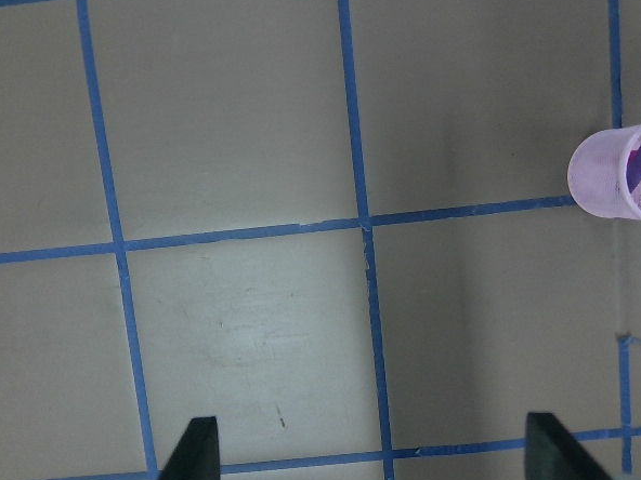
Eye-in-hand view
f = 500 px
Query: Estimate how far from the lens the point at [68, 470] is. (in mm)
Result: 522
Query: Estimate depth: the point at [171, 413]. (in mm)
Result: 511
Query: Work out how far the point at [141, 240] is from the camera's viewpoint. (in mm)
Result: 492
Query: Quick one: depth of the point at [227, 142]? (in mm)
Result: 479
